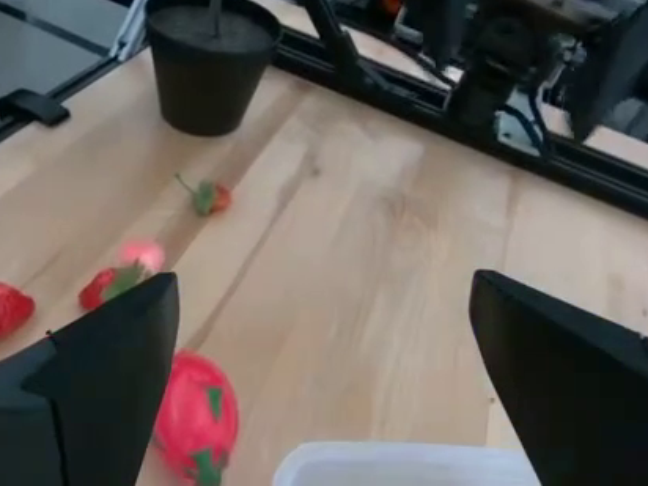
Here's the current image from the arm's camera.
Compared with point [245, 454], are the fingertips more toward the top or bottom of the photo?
top
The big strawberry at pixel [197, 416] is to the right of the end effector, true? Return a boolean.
false
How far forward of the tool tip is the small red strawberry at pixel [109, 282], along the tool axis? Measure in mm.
171 mm
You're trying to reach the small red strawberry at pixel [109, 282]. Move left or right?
left
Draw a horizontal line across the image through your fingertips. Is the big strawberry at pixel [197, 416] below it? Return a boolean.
true
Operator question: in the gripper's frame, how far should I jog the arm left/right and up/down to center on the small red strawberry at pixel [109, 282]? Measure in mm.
left: 109 mm and down: 94 mm
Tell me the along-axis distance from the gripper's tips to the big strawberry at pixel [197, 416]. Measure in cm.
9.5 cm
